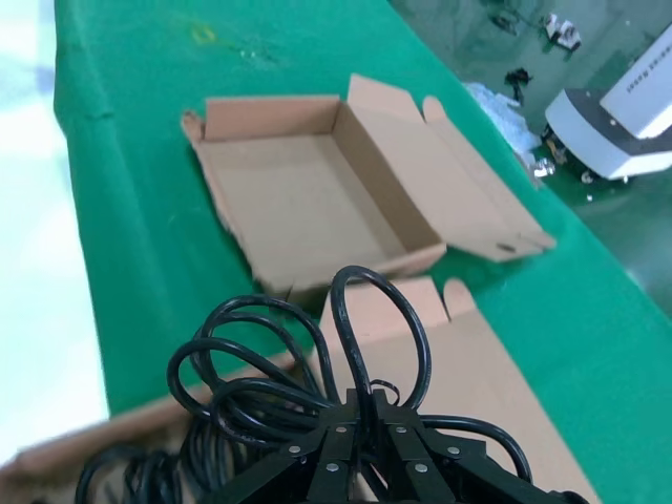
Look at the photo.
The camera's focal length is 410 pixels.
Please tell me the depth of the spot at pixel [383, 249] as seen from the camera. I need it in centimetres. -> About 46.8 cm.
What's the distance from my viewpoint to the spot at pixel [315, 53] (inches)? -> About 26.3 in.
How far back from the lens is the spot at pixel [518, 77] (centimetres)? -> About 269.4 cm.
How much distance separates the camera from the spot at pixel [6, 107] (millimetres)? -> About 427 mm.
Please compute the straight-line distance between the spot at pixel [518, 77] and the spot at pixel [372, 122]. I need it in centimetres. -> About 264.7 cm.
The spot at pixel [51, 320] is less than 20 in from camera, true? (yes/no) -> Yes.
